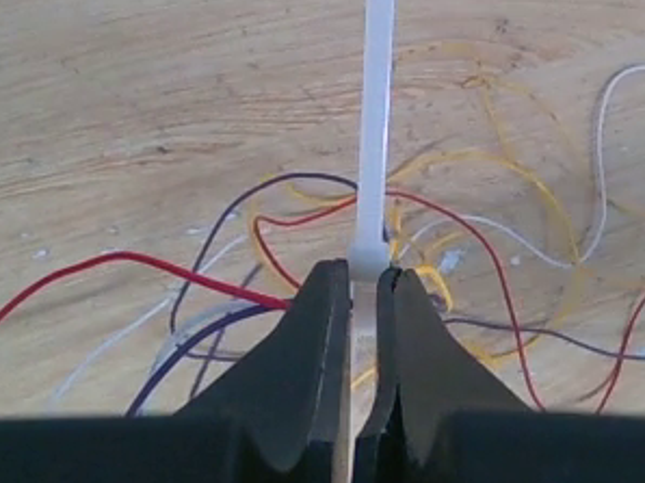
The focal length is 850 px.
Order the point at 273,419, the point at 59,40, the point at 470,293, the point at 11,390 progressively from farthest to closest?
the point at 470,293 → the point at 59,40 → the point at 11,390 → the point at 273,419

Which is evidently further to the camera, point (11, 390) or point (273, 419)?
point (11, 390)

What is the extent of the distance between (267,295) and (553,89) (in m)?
0.188

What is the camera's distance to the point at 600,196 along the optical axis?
0.432 metres

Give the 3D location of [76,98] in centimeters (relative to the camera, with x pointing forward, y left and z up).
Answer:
(37.2, 10.7, 6.3)

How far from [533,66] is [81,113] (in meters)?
0.229

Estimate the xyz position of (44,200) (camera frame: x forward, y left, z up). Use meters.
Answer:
(0.360, 0.116, 0.018)

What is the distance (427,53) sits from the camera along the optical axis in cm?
42.2

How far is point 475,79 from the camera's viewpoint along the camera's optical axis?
0.426 meters

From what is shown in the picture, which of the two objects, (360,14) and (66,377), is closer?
(66,377)

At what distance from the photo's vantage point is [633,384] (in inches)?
16.38

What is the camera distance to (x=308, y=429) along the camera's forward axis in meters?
0.078

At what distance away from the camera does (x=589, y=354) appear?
41.3cm

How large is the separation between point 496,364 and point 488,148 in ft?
0.350

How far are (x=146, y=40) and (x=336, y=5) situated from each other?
95mm

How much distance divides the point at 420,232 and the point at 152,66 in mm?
146

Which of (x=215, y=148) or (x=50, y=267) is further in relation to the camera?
(x=215, y=148)

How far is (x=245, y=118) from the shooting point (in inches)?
15.37

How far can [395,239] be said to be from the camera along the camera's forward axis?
0.399 meters

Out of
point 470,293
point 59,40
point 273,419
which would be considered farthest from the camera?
point 470,293

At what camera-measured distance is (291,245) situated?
0.385 m

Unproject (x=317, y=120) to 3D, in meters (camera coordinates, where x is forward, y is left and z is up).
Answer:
(0.400, 0.002, 0.058)

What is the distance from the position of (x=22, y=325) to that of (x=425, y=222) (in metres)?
0.184
